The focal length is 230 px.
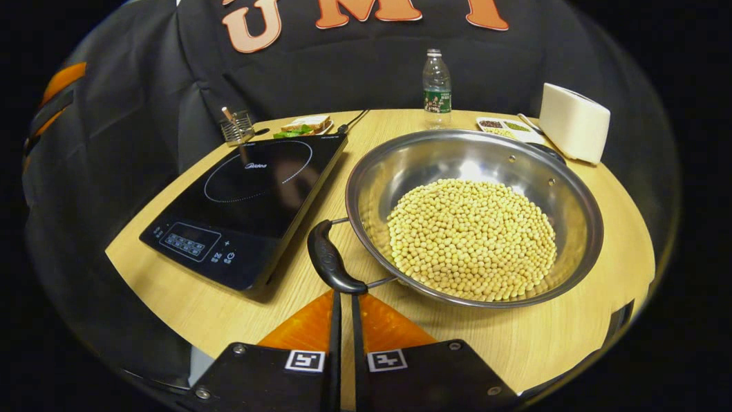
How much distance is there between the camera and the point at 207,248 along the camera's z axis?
19.5cm

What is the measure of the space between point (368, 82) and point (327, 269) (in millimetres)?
722

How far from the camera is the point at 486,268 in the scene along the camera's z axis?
188 mm

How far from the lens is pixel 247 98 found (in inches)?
29.22

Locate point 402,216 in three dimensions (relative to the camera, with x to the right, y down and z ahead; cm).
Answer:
(4.3, 1.4, 25.5)

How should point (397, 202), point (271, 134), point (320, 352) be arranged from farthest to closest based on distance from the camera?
point (271, 134)
point (397, 202)
point (320, 352)

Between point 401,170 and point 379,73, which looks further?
point 379,73

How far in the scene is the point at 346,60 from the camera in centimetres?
58.6

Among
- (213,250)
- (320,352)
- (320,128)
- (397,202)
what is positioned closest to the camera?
(320,352)

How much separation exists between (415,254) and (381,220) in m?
0.057

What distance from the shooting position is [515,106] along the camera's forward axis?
58.4cm

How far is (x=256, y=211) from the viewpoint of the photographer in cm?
24.0

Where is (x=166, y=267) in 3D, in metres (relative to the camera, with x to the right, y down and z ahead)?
(-0.302, 0.115, 0.222)

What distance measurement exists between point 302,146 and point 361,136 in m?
0.172

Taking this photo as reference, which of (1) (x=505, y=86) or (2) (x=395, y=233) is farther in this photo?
(1) (x=505, y=86)

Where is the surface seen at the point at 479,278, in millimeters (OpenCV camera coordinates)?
(110, 79, 182)

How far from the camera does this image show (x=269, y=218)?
0.229 metres

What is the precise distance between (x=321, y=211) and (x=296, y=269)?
0.335 ft

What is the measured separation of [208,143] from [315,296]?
1.023 meters

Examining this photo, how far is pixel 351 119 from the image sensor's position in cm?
59.9

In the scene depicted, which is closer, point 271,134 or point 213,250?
point 213,250

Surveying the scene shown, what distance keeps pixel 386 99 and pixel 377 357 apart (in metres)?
0.780

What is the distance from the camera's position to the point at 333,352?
0.077 meters
